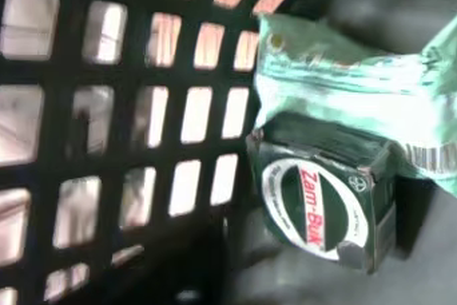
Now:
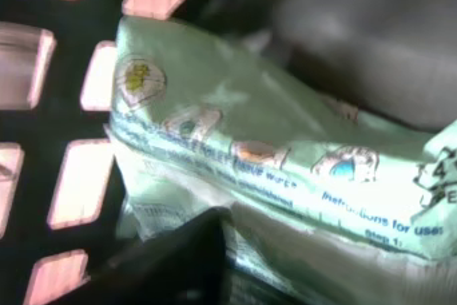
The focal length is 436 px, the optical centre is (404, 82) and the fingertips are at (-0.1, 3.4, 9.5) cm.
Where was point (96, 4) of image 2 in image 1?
[242, 10]
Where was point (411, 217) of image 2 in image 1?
[419, 79]
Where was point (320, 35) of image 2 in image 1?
[358, 15]
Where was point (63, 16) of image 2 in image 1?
[228, 18]
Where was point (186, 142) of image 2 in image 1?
[308, 67]
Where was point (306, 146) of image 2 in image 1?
[368, 59]
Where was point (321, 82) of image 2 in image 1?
[364, 39]
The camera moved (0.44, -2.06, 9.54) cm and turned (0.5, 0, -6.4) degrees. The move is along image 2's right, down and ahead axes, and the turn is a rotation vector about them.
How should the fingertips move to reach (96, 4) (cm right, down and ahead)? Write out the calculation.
In image 1: (242, 10)
Lens distortion: small
Without the rotation = (242, 10) rotated by (-0.5, 0, 6.4) degrees = (251, -4)
Parallax in x = 251 - 96 = 155 px
Pixels from centre = 251 - 404 = -153 px
Depth = (focal length * move right - pixels from centre * move ahead) / parallax = (436 * 0.44 - (-153) * 9.54) / 155 = (191.84 - (-1459.62)) / 155 = 1651.46 / 155 = 10.7 cm
Right of the camera = (x - centre x) * depth / focal length = (96 - 404) * 10.7 / 436 = -7.6 cm
Down from the camera = (y - centre y) * depth / focal length = (4 - 82) * 10.7 / 436 = -1.9 cm
From the fingertips = (right, down, depth) - fingertips = (-7.6, -1.9, 10.7) - (-0.1, 3.4, 9.5) = (-7.5, -5.3, 1.2) cm
If I closed now, would that point be between the fingertips? no
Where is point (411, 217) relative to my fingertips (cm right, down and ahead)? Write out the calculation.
In image 1: (419, 79)
Lens distortion: small
Without the rotation = (419, 79) rotated by (-0.5, 0, 6.4) degrees = (419, 84)
Parallax in y = 84 - 217 = -133 px
Pixels from centre = 84 - 82 = 2 px
Depth = (focal length * move down - pixels from centre * move ahead) / parallax = (436 * (-2.06) - 2 * 9.54) / (-133) = (-898.16 - 19.08) / (-133) = -917.24 / (-133) = 6.9 cm
Right of the camera = (x - centre x) * depth / focal length = (411 - 404) * 6.9 / 436 = 0.1 cm
Down from the camera = (y - centre y) * depth / focal length = (217 - 82) * 6.9 / 436 = 2.1 cm
From the fingertips = (right, down, depth) - fingertips = (0.1, 2.1, 6.9) - (-0.1, 3.4, 9.5) = (0.2, -1.3, -2.6) cm
If I closed now, would that point be between the fingertips? no
